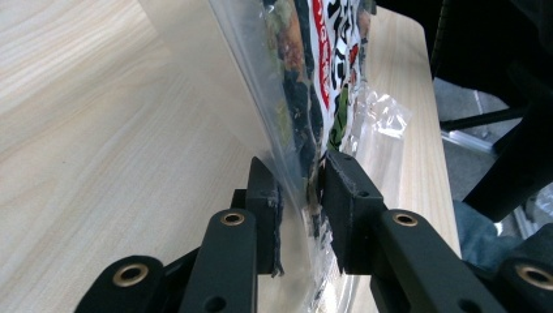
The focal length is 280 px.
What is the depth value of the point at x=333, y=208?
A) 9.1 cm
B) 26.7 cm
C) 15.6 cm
A
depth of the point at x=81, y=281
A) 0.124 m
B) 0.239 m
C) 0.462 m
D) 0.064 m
A
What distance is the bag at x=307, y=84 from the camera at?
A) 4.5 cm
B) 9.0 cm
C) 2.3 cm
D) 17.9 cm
B
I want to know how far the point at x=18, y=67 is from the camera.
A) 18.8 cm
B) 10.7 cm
A
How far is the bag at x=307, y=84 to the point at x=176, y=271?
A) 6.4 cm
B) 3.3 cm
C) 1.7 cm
A
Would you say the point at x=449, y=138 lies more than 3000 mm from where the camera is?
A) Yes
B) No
B
